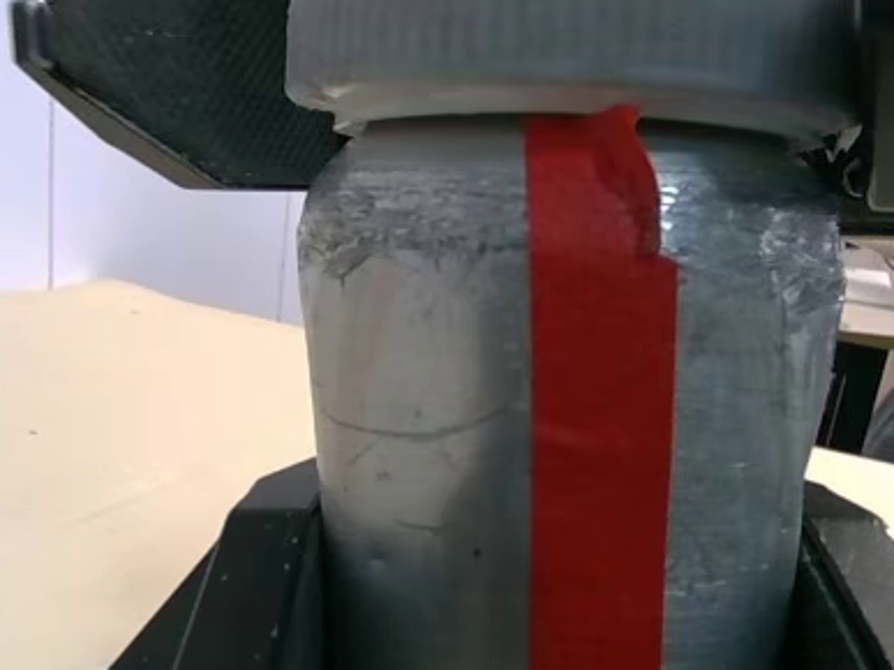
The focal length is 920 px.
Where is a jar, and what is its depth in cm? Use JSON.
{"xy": [571, 541], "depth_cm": 6.4}
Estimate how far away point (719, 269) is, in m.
0.06
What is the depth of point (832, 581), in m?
0.07
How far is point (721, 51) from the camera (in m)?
0.06
